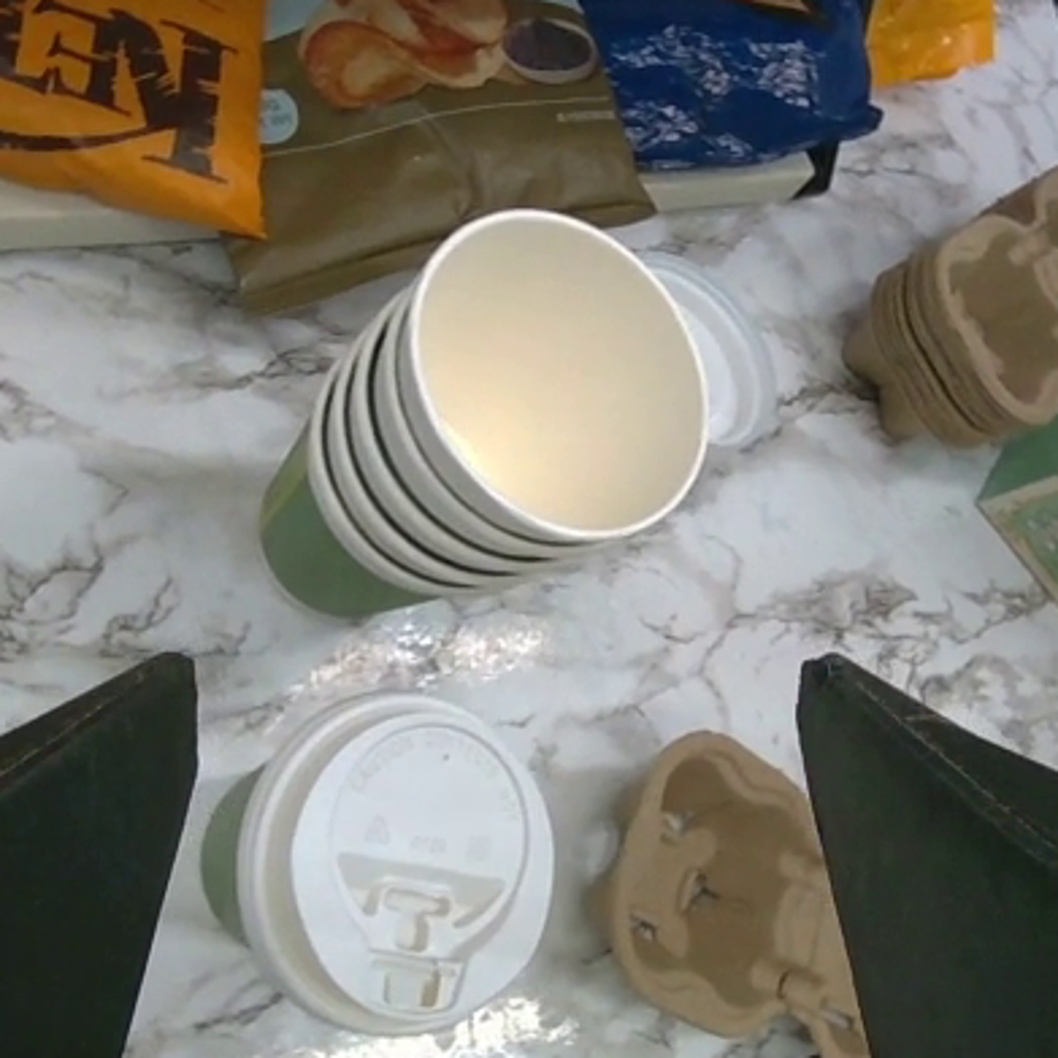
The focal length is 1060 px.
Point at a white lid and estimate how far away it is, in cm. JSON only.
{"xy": [731, 345], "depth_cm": 47.1}
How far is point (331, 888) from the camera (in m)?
0.258
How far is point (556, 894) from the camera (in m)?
0.424
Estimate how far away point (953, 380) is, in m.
0.520
